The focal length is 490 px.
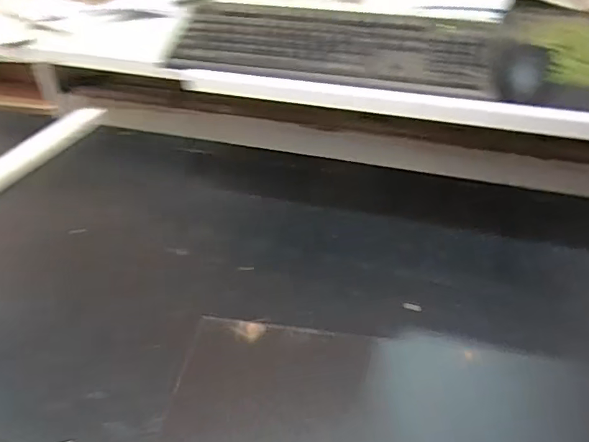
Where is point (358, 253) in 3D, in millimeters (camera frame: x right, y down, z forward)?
(89, 46, 679)

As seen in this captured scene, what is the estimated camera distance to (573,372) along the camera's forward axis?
555 mm

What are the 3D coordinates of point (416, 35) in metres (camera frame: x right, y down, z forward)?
(0.161, -0.244, 0.648)

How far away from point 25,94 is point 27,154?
1409 millimetres

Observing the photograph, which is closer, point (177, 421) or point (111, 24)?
point (177, 421)

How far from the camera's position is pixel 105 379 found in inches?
21.31

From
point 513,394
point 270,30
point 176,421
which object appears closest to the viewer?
point 176,421

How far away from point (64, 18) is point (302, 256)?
28.77 inches

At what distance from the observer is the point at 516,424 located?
1.766 feet

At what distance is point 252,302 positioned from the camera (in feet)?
2.094

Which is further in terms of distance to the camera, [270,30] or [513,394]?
[270,30]

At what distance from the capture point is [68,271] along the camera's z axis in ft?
2.221

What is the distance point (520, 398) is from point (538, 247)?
22.4 centimetres

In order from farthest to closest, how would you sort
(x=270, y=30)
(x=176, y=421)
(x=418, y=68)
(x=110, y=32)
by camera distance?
(x=110, y=32) > (x=270, y=30) > (x=418, y=68) > (x=176, y=421)

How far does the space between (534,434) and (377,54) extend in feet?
1.595

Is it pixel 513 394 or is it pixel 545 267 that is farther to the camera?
pixel 545 267

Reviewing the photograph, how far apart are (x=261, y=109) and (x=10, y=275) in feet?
1.868

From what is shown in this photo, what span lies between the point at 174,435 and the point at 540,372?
0.405 metres

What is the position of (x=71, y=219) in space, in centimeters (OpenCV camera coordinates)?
(-34.5, -0.3, 75.2)

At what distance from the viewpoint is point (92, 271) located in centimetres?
67.3

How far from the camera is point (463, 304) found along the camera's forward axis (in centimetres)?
60.8

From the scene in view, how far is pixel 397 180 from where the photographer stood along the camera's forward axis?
2.877ft

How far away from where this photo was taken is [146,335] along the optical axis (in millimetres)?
580
